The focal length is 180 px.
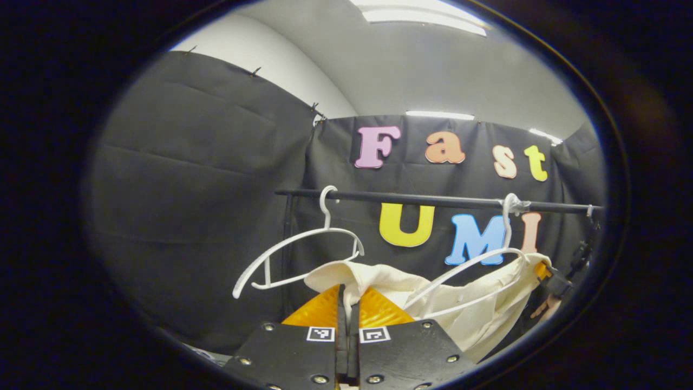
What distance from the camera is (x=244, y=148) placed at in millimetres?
800

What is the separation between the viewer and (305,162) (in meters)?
1.198

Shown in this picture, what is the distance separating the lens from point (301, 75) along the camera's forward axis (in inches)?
54.03

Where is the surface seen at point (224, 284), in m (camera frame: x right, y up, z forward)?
(-0.652, -0.531, 0.647)

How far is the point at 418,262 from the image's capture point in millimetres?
786

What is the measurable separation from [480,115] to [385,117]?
2125 millimetres

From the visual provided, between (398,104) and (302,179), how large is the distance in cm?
225.6

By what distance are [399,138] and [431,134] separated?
21.9 cm

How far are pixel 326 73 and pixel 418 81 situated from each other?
1265 millimetres

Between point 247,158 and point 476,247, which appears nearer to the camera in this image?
point 476,247

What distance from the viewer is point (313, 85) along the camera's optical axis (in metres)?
1.579

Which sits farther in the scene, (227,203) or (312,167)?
(312,167)

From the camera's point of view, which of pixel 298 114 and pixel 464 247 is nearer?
pixel 464 247

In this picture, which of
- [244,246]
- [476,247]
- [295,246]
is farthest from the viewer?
[295,246]

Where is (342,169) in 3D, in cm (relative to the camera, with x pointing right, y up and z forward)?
(-1.7, 20.8, 111.9)

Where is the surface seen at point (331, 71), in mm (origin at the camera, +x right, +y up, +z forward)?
(-200, 1977, 1782)

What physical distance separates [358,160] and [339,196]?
2.626ft

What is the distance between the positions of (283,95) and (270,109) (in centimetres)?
20.5

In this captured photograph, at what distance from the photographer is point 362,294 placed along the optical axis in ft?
0.360

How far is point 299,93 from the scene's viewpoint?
1405mm

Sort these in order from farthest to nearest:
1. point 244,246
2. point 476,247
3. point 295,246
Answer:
point 295,246 → point 244,246 → point 476,247

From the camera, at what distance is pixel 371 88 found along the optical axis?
2.074 m

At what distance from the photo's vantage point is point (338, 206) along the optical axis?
101.7 centimetres
